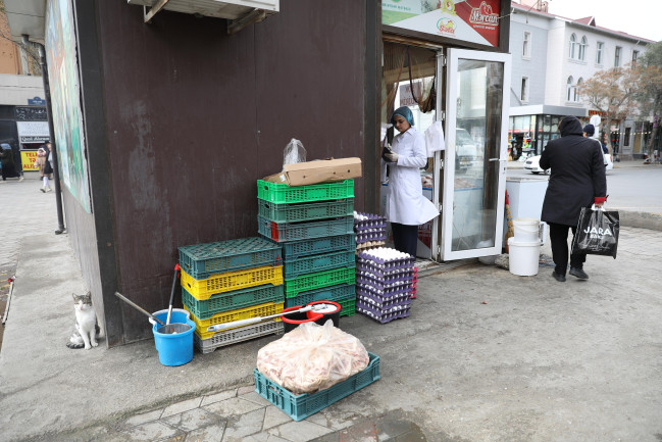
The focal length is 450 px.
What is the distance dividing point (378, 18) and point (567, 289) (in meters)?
3.72

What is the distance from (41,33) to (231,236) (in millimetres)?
6391

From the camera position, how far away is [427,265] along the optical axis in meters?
5.92

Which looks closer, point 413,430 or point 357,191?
point 413,430

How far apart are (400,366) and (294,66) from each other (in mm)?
2932

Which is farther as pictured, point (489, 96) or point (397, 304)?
point (489, 96)

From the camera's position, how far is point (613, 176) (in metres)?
22.5

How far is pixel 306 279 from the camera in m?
4.05

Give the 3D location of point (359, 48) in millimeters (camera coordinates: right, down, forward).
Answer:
(306, -1845, 4777)

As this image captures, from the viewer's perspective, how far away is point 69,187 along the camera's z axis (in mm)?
6078

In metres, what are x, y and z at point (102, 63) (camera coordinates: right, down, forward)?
(-1.77, -1.22, 3.46)

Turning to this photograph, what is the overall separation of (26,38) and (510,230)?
8941 millimetres

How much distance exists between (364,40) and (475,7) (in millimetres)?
2056

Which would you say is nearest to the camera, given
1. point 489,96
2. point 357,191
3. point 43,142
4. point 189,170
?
point 189,170

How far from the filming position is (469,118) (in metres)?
5.90

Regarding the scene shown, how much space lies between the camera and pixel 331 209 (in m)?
4.08

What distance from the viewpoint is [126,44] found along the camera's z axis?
353 centimetres

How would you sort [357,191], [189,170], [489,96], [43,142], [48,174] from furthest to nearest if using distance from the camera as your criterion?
[43,142] → [48,174] → [489,96] → [357,191] → [189,170]

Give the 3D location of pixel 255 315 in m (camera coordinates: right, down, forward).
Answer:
(-0.64, 0.80, 3.78)

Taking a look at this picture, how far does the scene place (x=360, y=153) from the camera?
4949 mm

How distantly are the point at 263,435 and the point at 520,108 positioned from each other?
103 feet

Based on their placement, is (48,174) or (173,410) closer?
(173,410)

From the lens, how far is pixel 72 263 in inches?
255
